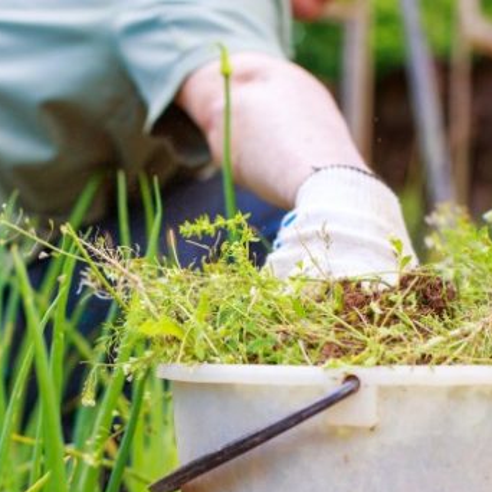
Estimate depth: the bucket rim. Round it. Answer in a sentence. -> That's 113 cm.
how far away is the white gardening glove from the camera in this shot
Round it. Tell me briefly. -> Estimated at 136 cm.
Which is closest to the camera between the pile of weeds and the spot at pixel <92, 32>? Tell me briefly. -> The pile of weeds, I think.
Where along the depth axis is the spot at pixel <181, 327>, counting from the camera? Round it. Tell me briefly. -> Maybe 119 cm.
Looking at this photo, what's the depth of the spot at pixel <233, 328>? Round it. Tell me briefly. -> Somewhere near 120 cm.
